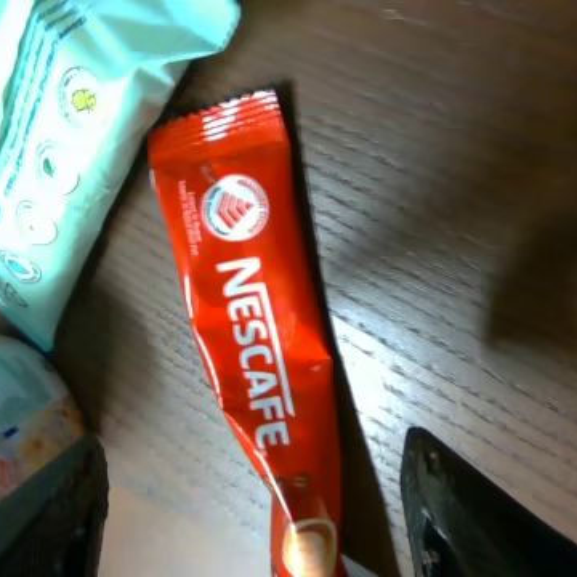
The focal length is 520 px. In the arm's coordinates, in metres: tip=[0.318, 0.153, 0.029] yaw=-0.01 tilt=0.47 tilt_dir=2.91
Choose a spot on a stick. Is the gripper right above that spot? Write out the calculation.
Stick: at (250, 335)
Spot straight below the gripper: (303, 399)
Gap right in the image ≈ -0.013 m
Gap up in the image ≈ 0.015 m
Image right, in the arm's axes = (cos(yaw), sin(yaw)) = (cos(-0.01), sin(-0.01)) = (1.000, -0.010)
Image up, in the arm's axes = (-sin(yaw), cos(yaw)) = (0.010, 1.000)
Move = gap right × image right + gap up × image up = -0.013 × (1.000, -0.010) + 0.015 × (0.010, 1.000) = (-0.013, 0.015) m
Target = tip + move = (0.318, 0.153) + (-0.013, 0.015) = (0.305, 0.168) m
Length of the move = √((-0.013)² + 0.015²) = 0.01985 m
Lined up (within 0.02 m)? 0.01985 < 0.02, so yes
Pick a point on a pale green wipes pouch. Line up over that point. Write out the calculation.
Pale green wipes pouch: at (42, 145)
Spot straight below the gripper: (303, 399)
Gap right in the image ≈ -0.058 m
Gap up in the image ≈ 0.056 m
Image right, in the arm's axes = (cos(yaw), sin(yaw)) = (cos(-0.01), sin(-0.01)) = (1.000, -0.010)
Image up, in the arm's axes = (-sin(yaw), cos(yaw)) = (0.010, 1.000)
Move = gap right × image right + gap up × image up = -0.058 × (1.000, -0.010) + 0.056 × (0.010, 1.000) = (-0.057, 0.057) m
Target = tip + move = (0.318, 0.153) + (-0.057, 0.057) = (0.261, 0.210) m
Length of the move = √((-0.057)² + 0.057²) = 0.081 m
Already lined up (within 0.02 m)? 0.081 ≥ 0.02, so no
